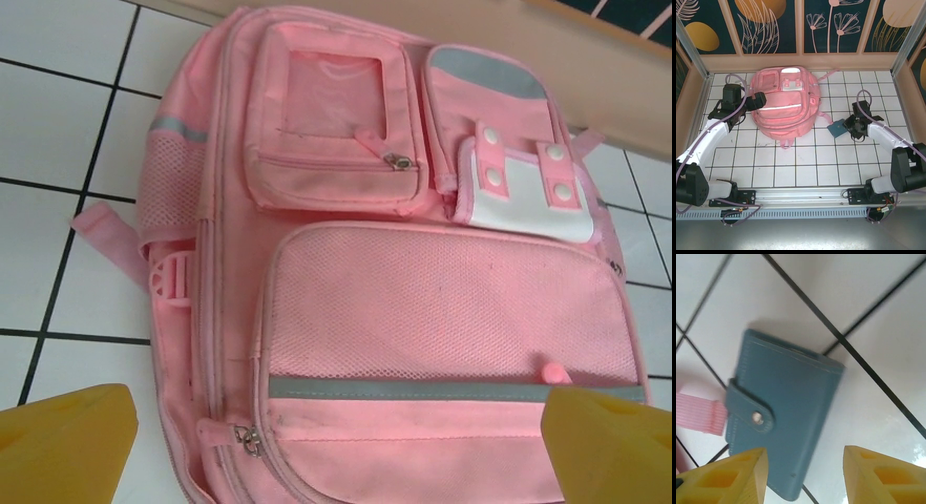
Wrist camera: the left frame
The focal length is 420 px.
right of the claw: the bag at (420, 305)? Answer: Yes
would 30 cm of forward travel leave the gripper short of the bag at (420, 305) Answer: No
